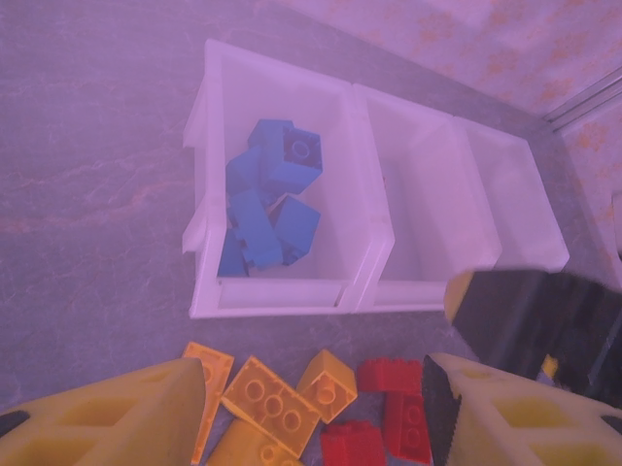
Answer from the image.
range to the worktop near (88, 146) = 27 cm
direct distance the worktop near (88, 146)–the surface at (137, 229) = 7 cm
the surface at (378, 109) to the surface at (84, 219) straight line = 25 cm
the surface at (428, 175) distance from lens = 38 cm
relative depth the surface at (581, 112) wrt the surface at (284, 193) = 37 cm
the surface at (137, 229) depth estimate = 27 cm
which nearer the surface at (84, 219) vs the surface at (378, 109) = The surface at (84, 219)
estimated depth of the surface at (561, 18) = 52 cm
